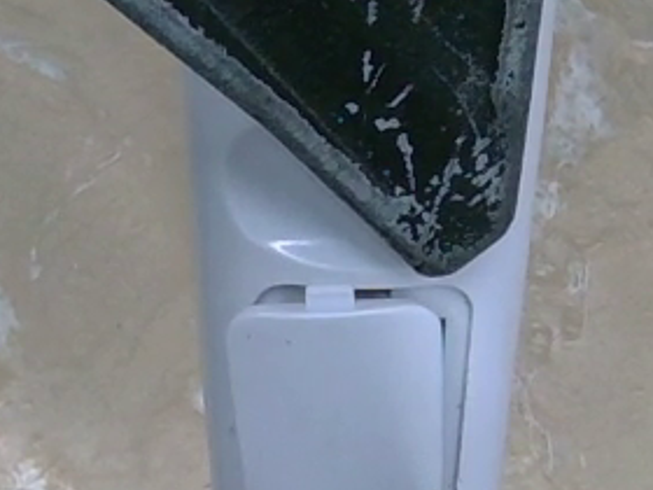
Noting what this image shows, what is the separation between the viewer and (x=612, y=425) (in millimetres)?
288

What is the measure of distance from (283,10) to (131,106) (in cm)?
18.7

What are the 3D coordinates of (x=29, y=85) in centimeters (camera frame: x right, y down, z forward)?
(-7.9, -4.2, 28.1)

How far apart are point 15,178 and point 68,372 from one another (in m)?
0.05

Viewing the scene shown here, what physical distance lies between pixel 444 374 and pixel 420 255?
2.8cm

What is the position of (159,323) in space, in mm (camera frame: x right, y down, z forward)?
(-46, 22, 282)

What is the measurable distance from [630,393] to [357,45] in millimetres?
212

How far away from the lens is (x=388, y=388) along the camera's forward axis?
0.445 feet

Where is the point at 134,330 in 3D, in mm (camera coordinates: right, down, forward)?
(-53, 24, 282)

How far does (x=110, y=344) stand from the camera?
28.2cm

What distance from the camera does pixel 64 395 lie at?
28.1 centimetres

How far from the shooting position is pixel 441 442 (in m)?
0.14

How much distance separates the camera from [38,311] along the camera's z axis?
0.28 meters

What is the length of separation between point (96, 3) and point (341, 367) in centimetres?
17.9

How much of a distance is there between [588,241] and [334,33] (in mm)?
200

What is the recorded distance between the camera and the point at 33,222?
28.1 centimetres

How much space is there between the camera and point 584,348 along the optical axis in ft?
0.94

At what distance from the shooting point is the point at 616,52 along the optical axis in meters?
0.29
